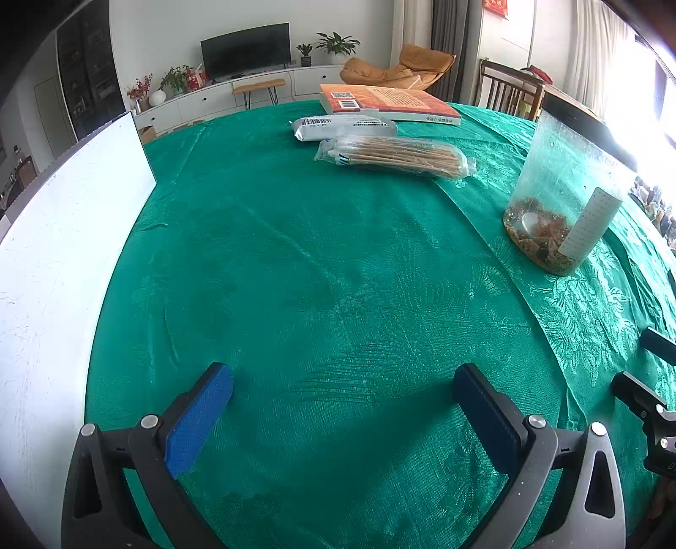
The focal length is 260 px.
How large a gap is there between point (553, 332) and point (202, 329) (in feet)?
0.681

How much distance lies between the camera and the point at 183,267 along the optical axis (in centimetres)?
15.0

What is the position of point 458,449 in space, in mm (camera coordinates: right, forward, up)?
(51, 90, -70)

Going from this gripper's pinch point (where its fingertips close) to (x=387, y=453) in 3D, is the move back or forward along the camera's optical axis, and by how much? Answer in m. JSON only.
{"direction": "back", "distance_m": 0.039}

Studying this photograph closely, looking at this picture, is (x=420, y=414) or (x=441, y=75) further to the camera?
(x=441, y=75)

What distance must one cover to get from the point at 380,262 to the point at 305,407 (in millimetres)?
92

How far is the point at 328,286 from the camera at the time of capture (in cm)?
14.2

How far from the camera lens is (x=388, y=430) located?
3.85 inches

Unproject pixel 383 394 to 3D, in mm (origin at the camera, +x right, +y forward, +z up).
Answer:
(18, 108, -46)

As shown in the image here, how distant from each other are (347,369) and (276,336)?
3.8 cm

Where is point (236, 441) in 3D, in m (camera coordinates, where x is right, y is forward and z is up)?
(-0.046, 0.092, -0.065)

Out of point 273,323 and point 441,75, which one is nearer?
point 273,323

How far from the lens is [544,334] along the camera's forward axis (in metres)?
0.122

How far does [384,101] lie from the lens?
0.316m

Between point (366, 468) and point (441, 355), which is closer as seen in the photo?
point (366, 468)

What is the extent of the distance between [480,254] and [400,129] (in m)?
0.237

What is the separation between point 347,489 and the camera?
82 mm

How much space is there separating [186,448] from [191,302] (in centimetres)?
9.3

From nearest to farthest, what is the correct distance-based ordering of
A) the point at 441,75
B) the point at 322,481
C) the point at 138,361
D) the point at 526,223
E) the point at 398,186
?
the point at 322,481
the point at 138,361
the point at 526,223
the point at 398,186
the point at 441,75

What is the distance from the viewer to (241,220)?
0.581 feet

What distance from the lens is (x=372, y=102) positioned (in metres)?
0.309

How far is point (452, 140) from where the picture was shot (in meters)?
0.273

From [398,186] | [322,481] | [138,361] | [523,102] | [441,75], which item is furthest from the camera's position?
[441,75]

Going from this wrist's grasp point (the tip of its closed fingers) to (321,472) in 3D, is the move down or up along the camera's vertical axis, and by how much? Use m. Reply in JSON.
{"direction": "down", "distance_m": 0.039}

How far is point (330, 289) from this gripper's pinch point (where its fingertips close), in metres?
0.037

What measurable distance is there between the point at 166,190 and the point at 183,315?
17.6 centimetres

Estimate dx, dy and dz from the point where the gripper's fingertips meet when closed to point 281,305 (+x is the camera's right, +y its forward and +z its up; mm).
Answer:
(-32, 4, 27)
